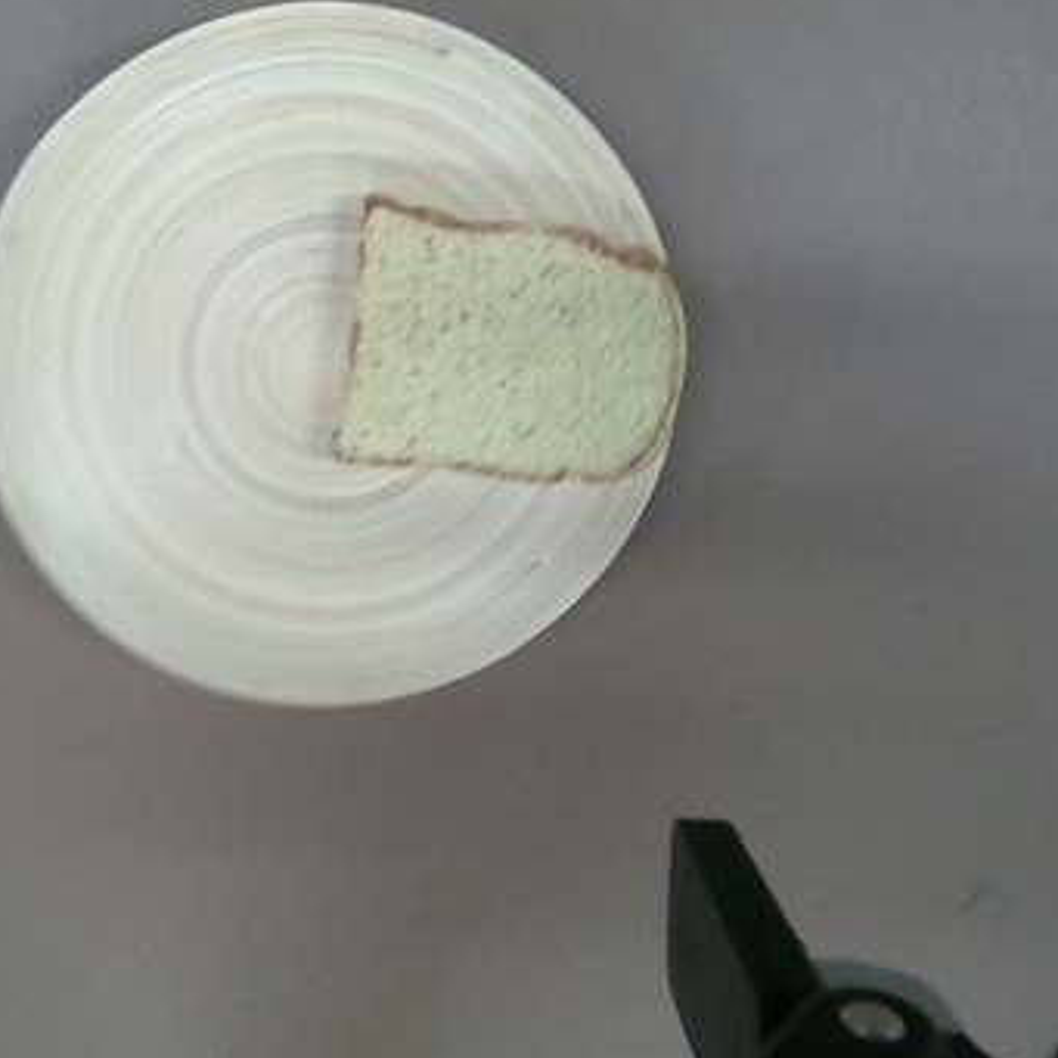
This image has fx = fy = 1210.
Operator: If the bread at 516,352 were picked up and set down at the plate at 165,283, which way would it have moved across the image: left or right?
Robot: Left
Operator: Is the width of the bread shorter than 91 millimeters?
Robot: No
